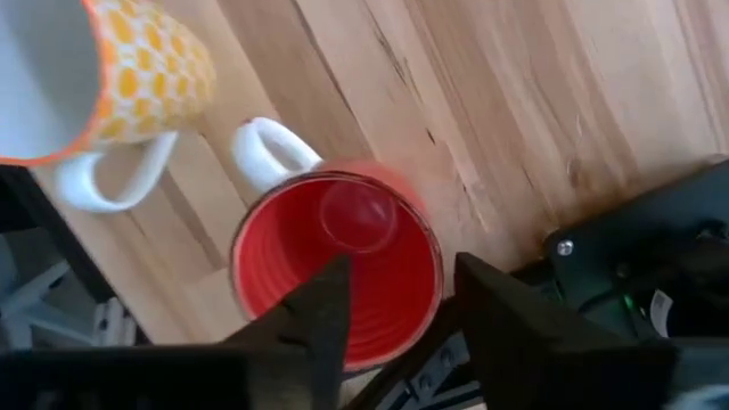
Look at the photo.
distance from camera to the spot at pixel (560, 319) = 6.7 cm.
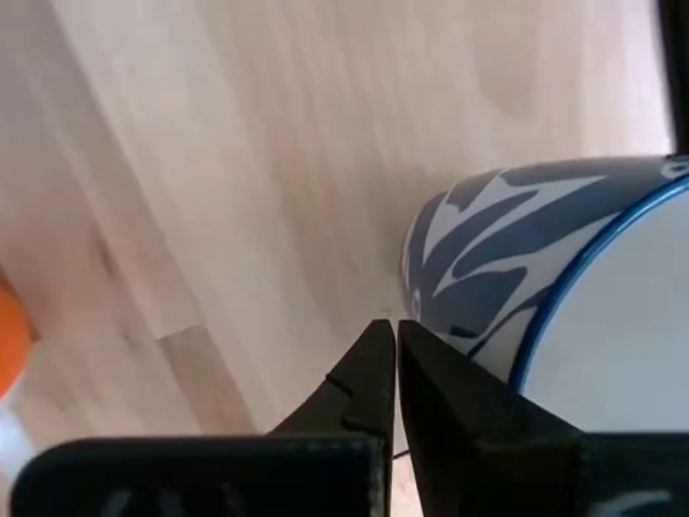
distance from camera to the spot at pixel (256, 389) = 17.8 cm.
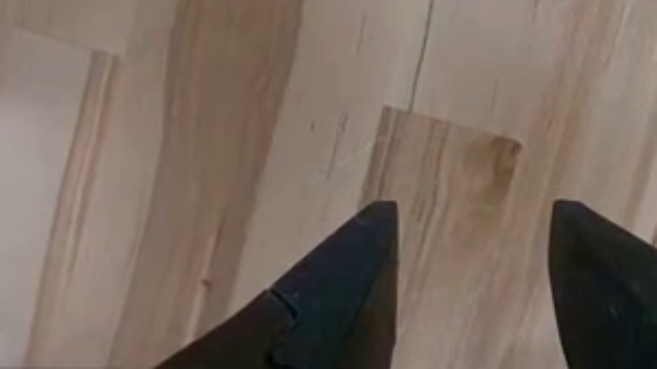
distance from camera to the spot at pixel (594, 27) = 19.8 cm.
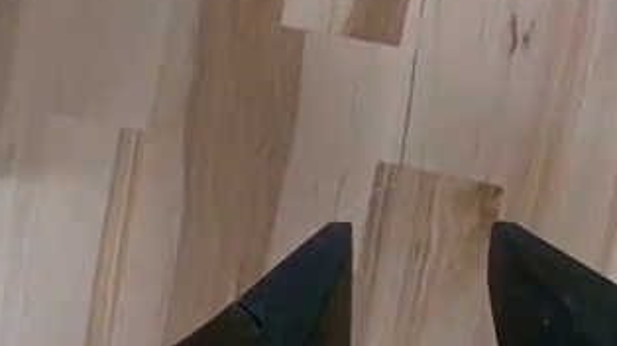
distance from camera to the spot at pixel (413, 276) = 21.8 cm.
